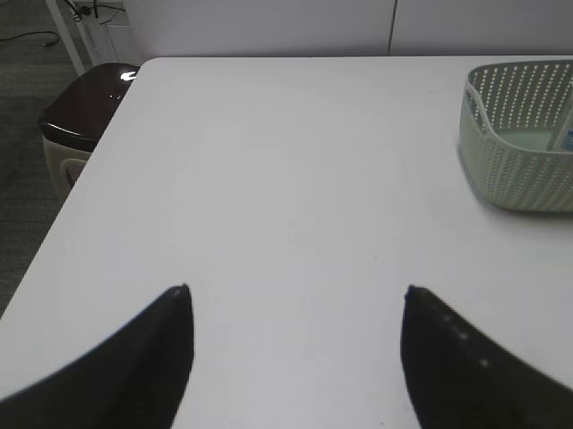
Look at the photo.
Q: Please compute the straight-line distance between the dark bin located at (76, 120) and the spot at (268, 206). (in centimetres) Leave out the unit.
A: 56.6
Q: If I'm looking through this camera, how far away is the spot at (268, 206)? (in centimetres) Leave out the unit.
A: 45.4
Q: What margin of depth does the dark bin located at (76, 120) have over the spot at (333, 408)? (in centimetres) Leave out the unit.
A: 52.1
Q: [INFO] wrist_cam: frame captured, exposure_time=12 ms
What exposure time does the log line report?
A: 12 ms
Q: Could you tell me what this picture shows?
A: A mostly empty white tabletop with a pale green basket at its right edge, a dark-topped object beyond the table on the left, and two dark gripper fingers at the bottom.
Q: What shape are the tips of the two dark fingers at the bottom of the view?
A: They taper to narrow, rounded tips.
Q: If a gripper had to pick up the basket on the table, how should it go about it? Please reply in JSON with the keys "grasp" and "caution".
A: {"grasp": "pinch the rim of the basket from above and lift straight up", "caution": "keep it level so nothing inside falls out"}
